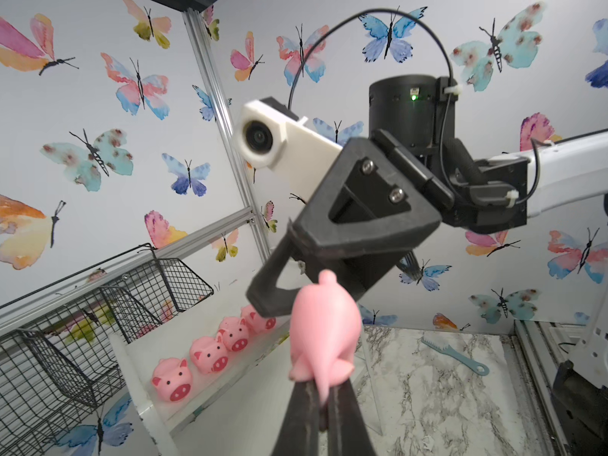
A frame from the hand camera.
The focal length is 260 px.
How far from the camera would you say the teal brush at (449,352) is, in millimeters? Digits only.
616

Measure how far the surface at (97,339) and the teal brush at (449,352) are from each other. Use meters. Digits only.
0.766

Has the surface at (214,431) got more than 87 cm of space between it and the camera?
No.

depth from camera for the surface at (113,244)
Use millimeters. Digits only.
541

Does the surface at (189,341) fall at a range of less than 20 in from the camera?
Yes.

